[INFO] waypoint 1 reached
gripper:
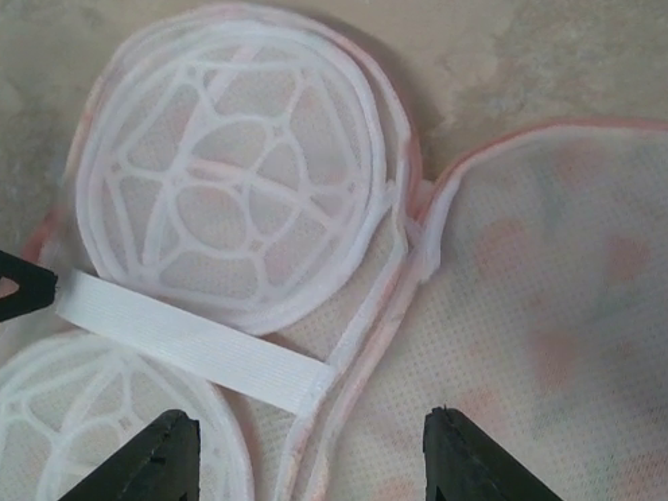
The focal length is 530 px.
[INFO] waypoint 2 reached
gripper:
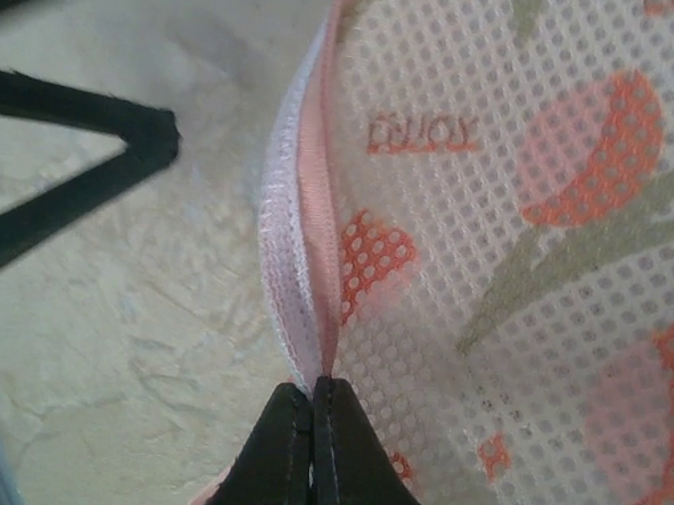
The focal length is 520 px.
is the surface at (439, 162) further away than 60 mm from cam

yep

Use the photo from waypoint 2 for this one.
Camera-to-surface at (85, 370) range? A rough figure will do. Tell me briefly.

Close to 217 mm.

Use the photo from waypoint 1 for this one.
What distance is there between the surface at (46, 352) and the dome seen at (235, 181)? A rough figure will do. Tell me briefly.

~123 mm

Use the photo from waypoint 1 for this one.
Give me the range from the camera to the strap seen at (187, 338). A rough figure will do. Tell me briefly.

Estimated at 223 mm.

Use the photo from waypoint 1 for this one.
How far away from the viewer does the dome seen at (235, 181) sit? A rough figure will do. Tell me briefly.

About 255 mm from the camera.

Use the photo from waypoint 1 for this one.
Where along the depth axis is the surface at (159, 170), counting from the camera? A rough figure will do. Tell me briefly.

The depth is 264 mm.

